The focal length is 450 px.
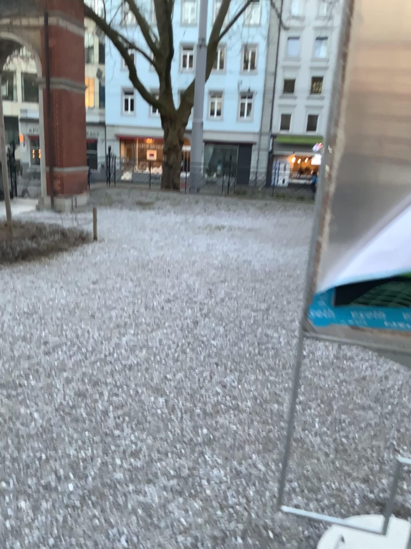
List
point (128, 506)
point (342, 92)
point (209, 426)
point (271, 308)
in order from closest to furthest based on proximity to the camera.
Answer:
point (342, 92) < point (128, 506) < point (209, 426) < point (271, 308)

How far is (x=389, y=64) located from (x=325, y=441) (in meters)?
2.00

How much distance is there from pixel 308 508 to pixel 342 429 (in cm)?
70

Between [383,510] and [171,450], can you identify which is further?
[171,450]

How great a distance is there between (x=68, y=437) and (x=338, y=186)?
194 centimetres

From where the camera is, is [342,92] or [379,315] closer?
[342,92]

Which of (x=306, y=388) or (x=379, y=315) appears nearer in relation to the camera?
(x=379, y=315)

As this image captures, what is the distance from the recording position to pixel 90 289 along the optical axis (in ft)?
16.4

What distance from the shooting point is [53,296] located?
15.6ft

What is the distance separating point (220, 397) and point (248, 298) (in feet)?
6.87

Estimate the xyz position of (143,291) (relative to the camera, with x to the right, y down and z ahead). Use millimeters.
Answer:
(-678, 257, 4980)

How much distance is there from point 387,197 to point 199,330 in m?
2.84

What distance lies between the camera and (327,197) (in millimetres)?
1388

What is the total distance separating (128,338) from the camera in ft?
12.3

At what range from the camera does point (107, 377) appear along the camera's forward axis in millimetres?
3086

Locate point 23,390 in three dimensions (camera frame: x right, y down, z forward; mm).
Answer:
(-1158, 778, 2875)

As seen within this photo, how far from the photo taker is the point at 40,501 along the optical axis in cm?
197

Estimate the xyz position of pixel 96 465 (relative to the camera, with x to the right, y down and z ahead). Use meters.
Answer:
(-0.53, 0.97, 2.21)

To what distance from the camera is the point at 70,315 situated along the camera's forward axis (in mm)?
4227

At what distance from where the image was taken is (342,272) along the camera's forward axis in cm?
134

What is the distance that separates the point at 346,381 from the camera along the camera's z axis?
10.4 ft

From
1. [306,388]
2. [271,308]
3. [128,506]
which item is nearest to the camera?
[128,506]

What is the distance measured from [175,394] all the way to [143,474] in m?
0.77
